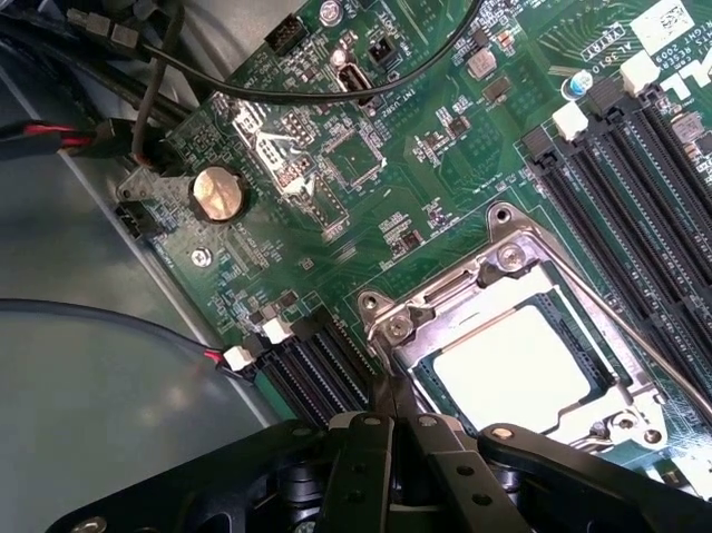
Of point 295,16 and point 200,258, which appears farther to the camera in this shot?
point 200,258

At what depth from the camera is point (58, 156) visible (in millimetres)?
167

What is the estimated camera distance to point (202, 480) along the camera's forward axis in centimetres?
8.3

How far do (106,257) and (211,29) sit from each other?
96mm

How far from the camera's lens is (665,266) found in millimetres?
136

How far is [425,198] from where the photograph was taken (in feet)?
0.498

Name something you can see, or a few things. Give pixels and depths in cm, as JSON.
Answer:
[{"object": "socket", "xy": [524, 333], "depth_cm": 14.7}, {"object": "cpu", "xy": [515, 368], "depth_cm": 15.0}]

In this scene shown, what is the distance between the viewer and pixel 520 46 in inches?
5.32

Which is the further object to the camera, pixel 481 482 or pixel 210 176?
pixel 210 176

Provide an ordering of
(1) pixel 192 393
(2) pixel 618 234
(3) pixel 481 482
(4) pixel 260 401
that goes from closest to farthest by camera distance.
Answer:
1. (3) pixel 481 482
2. (2) pixel 618 234
3. (1) pixel 192 393
4. (4) pixel 260 401

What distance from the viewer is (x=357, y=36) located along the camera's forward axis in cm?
14.5

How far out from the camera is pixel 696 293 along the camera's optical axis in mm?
137

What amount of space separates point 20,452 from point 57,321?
40 mm

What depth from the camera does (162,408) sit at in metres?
0.143

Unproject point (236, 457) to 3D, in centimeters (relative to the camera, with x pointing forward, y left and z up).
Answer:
(9.2, 2.5, -4.1)

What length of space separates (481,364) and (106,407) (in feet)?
0.393

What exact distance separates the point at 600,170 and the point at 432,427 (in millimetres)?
92

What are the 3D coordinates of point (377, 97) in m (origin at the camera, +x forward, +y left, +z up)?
(0.147, -0.007, 0.057)
